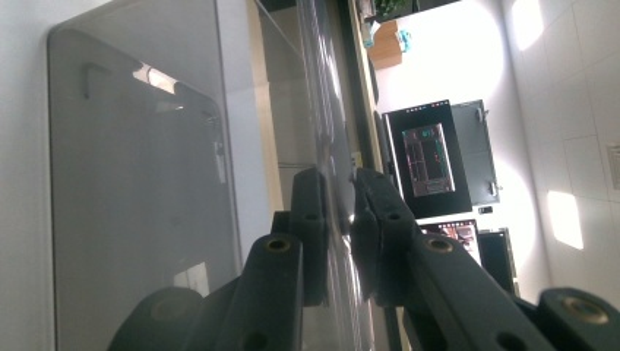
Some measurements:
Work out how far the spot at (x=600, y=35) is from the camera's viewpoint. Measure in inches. 101.0 inches
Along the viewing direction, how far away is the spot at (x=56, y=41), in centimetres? 16.2 centimetres
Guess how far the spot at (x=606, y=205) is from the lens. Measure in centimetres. 278.2 centimetres
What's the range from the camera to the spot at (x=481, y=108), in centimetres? 375.0 centimetres
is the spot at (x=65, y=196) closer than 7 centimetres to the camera no
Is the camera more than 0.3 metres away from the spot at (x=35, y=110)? no
